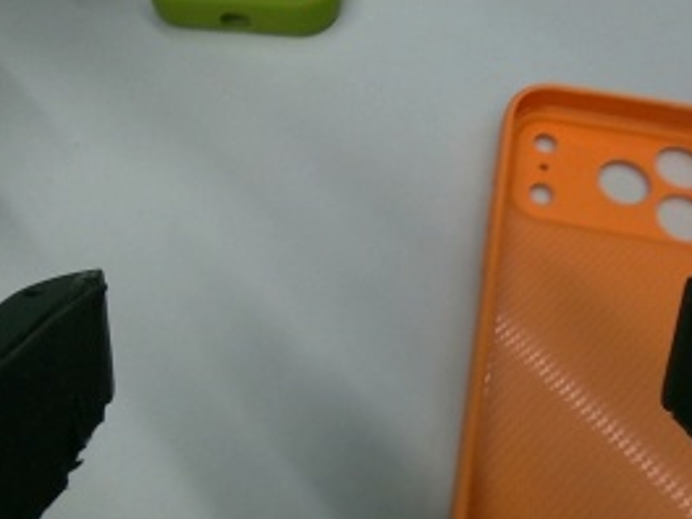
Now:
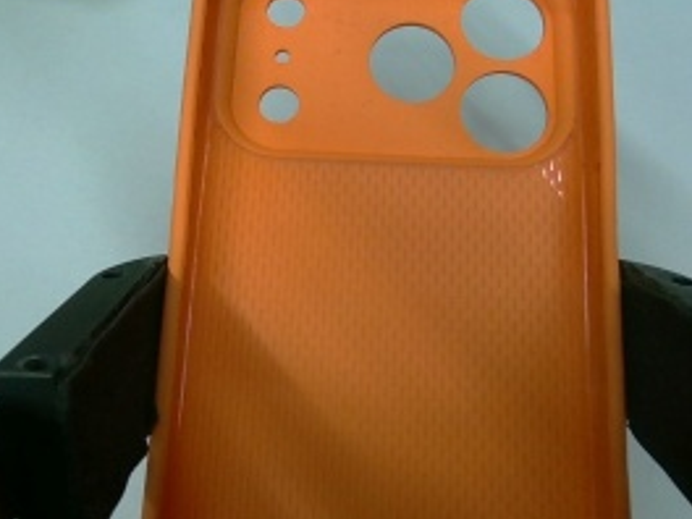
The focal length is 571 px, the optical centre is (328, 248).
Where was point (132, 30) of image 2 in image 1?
[334, 64]
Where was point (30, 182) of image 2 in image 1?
[266, 186]
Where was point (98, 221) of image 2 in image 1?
[333, 214]
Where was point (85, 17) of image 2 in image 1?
[291, 58]
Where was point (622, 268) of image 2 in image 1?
on the gripper
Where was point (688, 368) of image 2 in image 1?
on the gripper
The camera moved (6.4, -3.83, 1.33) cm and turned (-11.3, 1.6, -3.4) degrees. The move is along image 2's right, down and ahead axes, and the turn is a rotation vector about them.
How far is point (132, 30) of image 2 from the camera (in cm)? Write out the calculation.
In image 1: (334, 64)
Lens distortion: small
Without the rotation = (334, 64) rotated by (11.3, -1.6, 3.4) degrees = (333, -70)
Shift in x = 333 - 132 = 201 px
Pixels from centre = 333 - 328 = 5 px
Depth = (focal length × move right - pixels from centre × move ahead) / shift = (571 × 6.4 - 5 × 1.33) / 201 = (3654.4 - 6.65) / 201 = 3647.75 / 201 = 18.1 cm
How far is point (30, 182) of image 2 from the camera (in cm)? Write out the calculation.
In image 1: (266, 186)
Lens distortion: small
Without the rotation = (266, 186) rotated by (11.3, -1.6, 3.4) degrees = (254, 63)
Shift in x = 254 - 30 = 224 px
Pixels from centre = 254 - 328 = -74 px
Depth = (focal length × move right - pixels from centre × move ahead) / shift = (571 × 6.4 - (-74) × 1.33) / 224 = (3654.4 - (-98.42)) / 224 = 3752.82 / 224 = 16.8 cm
